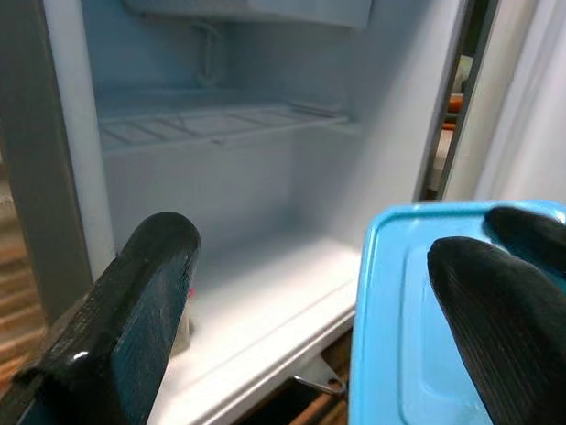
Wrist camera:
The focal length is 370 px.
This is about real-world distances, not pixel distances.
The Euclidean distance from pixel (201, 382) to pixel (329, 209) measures 0.293 metres.
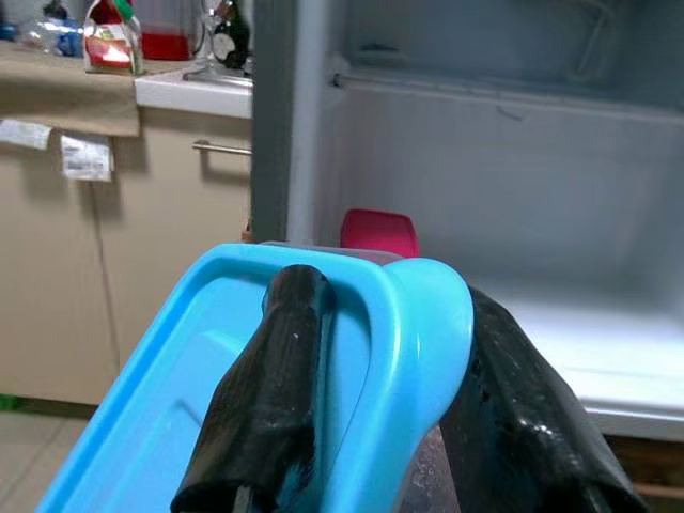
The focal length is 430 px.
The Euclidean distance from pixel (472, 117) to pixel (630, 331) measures 0.258 metres.
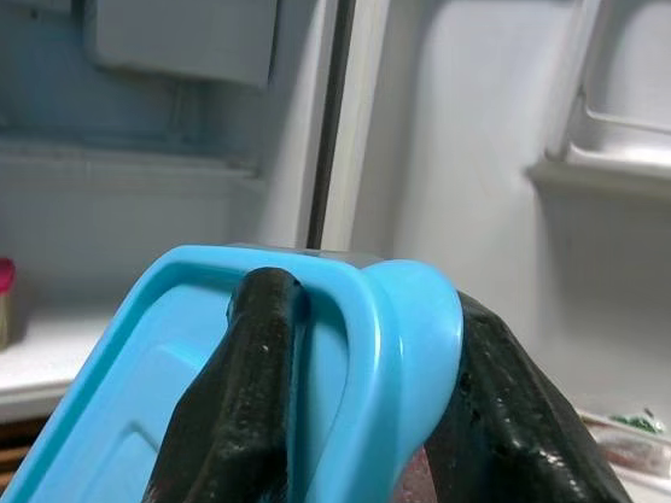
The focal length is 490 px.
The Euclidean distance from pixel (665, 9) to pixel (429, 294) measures 0.406 metres.
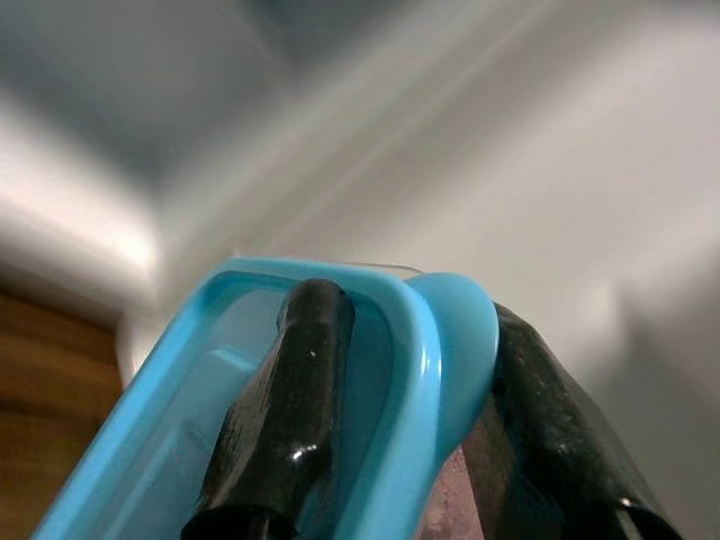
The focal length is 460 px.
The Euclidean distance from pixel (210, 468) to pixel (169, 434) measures 0.085 metres.
